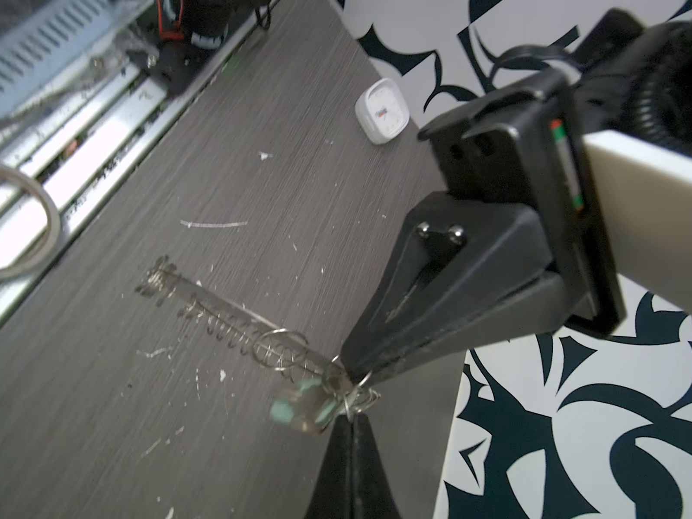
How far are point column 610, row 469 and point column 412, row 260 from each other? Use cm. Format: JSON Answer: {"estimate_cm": 61.1}
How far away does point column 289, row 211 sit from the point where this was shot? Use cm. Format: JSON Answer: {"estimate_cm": 43.5}
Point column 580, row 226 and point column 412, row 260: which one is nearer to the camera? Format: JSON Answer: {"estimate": "point column 580, row 226"}
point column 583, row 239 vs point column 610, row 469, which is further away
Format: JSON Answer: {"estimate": "point column 610, row 469"}
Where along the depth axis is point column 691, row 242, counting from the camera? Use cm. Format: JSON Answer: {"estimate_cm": 7.1}
